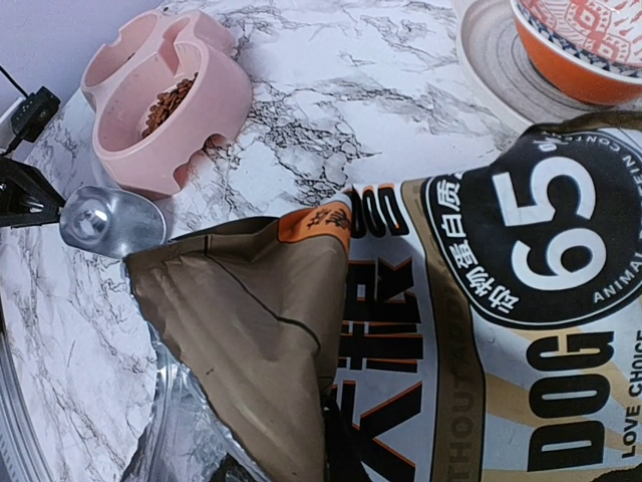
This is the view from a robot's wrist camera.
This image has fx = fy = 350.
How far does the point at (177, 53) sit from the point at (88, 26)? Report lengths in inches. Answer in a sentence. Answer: The vector from the point at (88, 26) to the point at (177, 53) has a length of 12.9 in.
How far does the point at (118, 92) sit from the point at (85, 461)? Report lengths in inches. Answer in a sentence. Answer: The vector from the point at (85, 461) to the point at (118, 92) has a length of 13.9 in.
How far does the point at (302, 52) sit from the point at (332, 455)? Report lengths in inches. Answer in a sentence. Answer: The vector from the point at (332, 455) to the point at (302, 52) has a length of 12.2 in.
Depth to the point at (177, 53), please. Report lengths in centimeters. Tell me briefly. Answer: The depth of the point at (177, 53) is 29.8 cm.
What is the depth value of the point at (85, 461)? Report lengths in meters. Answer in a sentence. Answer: The camera is separated from the point at (85, 461) by 0.217 m.
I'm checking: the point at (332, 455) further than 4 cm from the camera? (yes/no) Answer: Yes.
